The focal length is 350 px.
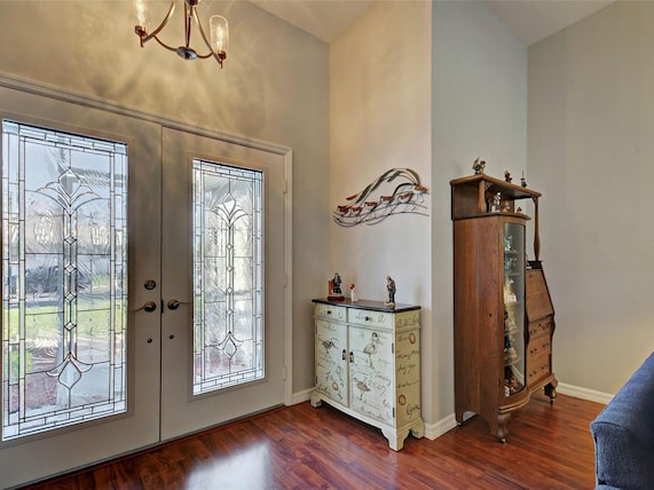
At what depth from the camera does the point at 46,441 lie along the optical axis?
79.6 inches

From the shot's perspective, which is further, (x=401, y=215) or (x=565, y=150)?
(x=565, y=150)

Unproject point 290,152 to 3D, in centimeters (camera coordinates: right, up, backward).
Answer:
(-33, 82, -313)

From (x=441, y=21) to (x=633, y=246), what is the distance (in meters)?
2.45

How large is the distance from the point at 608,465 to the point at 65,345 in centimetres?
261

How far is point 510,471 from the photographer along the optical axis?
82.4 inches

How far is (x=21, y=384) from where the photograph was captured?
1.96 meters

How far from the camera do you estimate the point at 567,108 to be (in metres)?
3.36

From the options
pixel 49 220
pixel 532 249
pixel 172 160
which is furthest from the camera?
pixel 532 249

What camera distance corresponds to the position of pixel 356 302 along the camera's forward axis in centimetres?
286

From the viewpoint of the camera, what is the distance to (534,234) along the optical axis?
3.43 metres

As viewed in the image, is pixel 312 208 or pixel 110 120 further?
pixel 312 208

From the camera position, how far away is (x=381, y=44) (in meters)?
2.99

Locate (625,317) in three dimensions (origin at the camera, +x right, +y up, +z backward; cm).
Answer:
(256, -62, -299)

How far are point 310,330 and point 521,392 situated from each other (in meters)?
1.75

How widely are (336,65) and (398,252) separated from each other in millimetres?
1973

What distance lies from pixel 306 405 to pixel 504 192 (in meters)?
2.57

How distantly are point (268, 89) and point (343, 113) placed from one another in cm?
74

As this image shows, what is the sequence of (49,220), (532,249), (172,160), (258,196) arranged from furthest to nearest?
(532,249) > (258,196) > (172,160) > (49,220)

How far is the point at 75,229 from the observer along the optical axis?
6.99ft

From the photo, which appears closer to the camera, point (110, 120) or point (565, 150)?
point (110, 120)

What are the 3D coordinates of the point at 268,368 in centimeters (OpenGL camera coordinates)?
(-49, -104, -296)

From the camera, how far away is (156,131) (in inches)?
95.9
